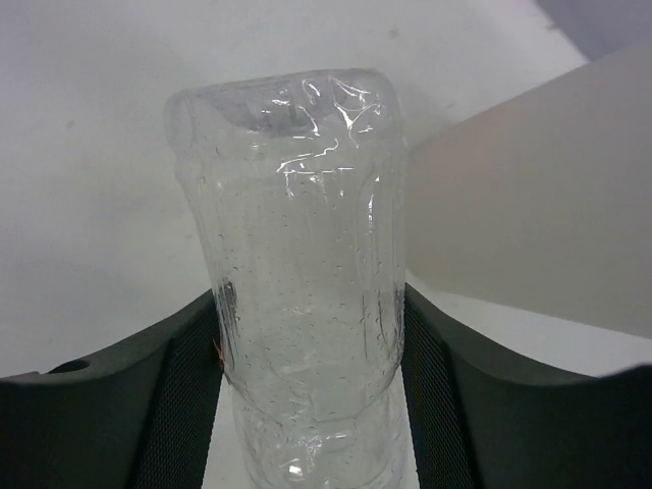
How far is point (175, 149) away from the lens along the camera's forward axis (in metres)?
0.279

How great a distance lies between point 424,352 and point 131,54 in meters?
0.279

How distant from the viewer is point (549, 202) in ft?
0.692

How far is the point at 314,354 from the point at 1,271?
208 millimetres

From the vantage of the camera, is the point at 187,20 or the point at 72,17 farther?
the point at 187,20

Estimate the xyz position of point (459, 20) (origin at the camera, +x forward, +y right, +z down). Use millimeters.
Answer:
(408, 132, -235)

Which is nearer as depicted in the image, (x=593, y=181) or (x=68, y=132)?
(x=593, y=181)

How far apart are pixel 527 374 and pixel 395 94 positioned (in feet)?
1.113

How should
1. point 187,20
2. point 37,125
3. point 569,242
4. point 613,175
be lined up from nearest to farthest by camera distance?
point 613,175 < point 569,242 < point 37,125 < point 187,20

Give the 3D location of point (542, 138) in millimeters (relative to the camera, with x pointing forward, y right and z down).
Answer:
(220, 117, -61)

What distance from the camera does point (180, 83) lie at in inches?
11.11

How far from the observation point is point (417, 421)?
0.365 ft

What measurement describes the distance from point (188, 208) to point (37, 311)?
11.2 cm

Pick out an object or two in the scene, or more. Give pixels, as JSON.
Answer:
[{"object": "long clear bottle", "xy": [295, 255]}]

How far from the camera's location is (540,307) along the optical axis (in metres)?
0.254

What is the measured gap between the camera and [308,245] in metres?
0.167

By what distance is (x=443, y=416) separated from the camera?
8.9 cm

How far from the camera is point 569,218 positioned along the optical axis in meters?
0.202
